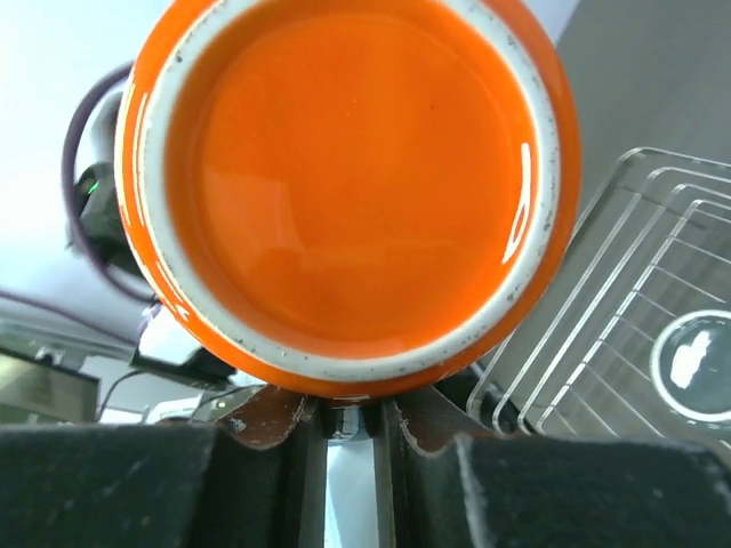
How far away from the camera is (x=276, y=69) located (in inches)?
2.63

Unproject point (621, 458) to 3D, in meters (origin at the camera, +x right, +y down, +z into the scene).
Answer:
(0.019, 0.013, 0.033)

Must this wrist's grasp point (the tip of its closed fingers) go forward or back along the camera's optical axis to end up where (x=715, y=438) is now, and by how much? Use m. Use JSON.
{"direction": "forward", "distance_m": 0.206}

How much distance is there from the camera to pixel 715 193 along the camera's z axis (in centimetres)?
41.2

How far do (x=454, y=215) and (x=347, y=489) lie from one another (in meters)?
0.92

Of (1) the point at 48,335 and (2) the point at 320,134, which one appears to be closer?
(2) the point at 320,134

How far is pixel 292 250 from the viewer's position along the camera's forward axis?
7.3 cm

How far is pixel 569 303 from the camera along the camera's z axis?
527mm

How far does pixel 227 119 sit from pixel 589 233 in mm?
553

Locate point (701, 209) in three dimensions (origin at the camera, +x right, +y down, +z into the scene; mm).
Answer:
(323, -66, 424)

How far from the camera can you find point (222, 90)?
0.07m

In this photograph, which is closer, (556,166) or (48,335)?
(556,166)

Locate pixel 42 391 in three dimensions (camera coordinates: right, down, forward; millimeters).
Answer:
(-505, 177, 692)

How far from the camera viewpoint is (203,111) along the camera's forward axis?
0.07 m

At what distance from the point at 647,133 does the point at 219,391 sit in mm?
581

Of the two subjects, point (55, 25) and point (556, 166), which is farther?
point (55, 25)

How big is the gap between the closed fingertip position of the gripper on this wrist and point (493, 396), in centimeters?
50.6

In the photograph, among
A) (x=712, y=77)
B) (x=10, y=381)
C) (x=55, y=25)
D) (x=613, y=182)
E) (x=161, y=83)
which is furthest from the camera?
(x=10, y=381)

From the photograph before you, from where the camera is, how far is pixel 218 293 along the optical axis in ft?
0.24

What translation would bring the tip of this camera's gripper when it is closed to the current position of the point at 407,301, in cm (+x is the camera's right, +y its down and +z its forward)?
(1.1, -1.6, -7.3)

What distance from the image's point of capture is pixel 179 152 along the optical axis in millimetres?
68

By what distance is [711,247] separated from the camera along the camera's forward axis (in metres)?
0.41

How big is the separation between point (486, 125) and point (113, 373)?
0.91m

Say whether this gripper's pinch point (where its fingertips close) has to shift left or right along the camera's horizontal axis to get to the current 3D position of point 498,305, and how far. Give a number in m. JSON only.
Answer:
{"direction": "right", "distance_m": 0.027}

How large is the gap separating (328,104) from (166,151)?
0.083ft

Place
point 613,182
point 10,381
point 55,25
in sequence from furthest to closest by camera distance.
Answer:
point 10,381
point 55,25
point 613,182

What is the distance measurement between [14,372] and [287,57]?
0.80 meters
